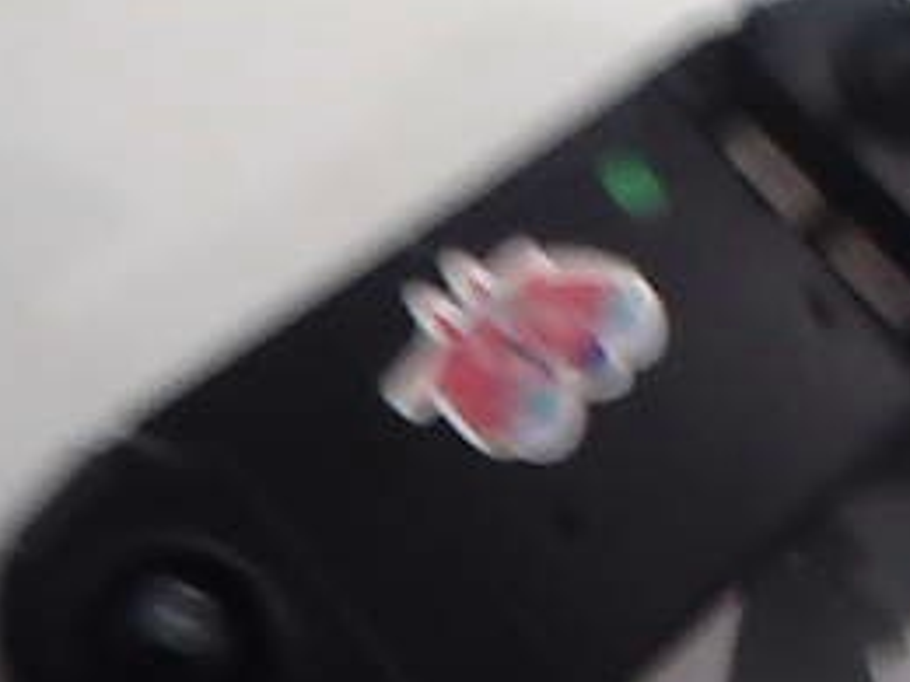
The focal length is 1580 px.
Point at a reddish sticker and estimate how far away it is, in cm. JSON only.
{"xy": [533, 337], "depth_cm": 27.1}
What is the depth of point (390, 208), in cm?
30.5
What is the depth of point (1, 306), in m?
0.279
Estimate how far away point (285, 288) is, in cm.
29.3
